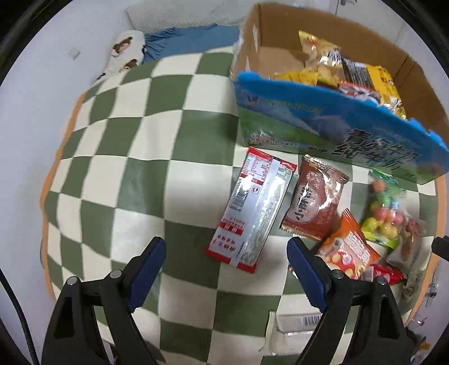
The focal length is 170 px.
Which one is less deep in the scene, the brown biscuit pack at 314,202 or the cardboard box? cardboard box
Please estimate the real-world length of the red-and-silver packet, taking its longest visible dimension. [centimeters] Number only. 12.0
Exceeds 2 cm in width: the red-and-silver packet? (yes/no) Yes
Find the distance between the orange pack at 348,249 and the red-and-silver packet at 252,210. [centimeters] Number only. 11.9
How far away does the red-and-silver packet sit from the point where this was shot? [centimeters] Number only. 16.6
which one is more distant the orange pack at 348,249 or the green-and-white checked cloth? green-and-white checked cloth
